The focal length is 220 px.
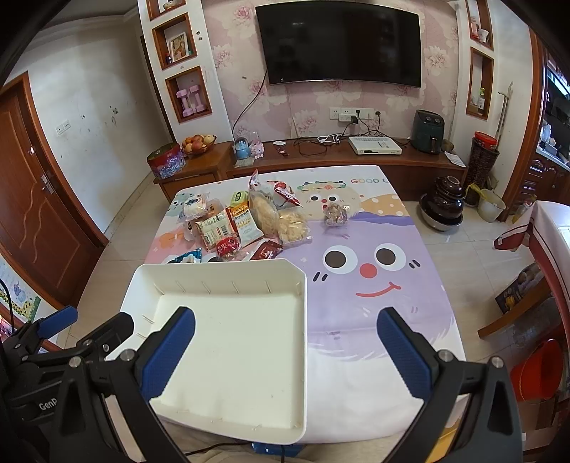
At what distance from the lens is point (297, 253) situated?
16.92 inches

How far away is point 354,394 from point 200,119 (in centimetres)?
170.3

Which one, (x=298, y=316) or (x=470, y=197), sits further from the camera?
(x=470, y=197)

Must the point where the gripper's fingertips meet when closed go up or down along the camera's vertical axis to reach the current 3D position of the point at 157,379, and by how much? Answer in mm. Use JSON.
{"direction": "down", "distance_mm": 19}

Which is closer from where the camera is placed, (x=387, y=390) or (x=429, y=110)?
(x=387, y=390)

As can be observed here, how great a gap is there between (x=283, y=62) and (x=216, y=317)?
148.8 centimetres

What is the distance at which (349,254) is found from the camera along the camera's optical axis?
410 millimetres

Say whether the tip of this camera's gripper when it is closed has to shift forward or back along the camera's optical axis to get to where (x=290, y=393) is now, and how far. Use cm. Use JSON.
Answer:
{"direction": "forward", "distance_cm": 13.0}

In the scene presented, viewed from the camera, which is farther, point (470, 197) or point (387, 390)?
point (470, 197)

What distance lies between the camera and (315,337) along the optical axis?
31.5 cm

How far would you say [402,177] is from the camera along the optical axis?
4.205 ft

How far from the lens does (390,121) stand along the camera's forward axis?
1340 millimetres

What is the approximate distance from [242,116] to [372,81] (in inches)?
38.52

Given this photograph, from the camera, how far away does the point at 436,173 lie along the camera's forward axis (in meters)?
1.21

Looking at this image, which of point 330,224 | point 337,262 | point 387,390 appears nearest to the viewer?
point 387,390

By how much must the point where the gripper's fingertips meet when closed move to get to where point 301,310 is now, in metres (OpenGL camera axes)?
(0.024, -0.068, -0.214)

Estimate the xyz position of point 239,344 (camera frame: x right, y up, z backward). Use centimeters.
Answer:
(-7.5, -15.9, -32.0)

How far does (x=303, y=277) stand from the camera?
30.9cm

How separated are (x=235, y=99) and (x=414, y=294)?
5.278 feet

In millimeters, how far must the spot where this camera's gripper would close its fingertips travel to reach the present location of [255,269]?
207

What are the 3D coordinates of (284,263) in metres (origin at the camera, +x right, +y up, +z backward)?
(-0.002, -0.026, -0.318)

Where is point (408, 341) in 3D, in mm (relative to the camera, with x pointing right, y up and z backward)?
(53, -41, -77)

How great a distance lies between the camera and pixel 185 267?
344 millimetres

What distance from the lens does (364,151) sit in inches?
48.77

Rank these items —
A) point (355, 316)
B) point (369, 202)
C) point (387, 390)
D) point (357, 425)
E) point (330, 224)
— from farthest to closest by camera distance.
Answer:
point (369, 202) → point (330, 224) → point (355, 316) → point (387, 390) → point (357, 425)

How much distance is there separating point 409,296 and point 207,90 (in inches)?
62.82

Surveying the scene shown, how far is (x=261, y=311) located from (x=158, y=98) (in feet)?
10.93
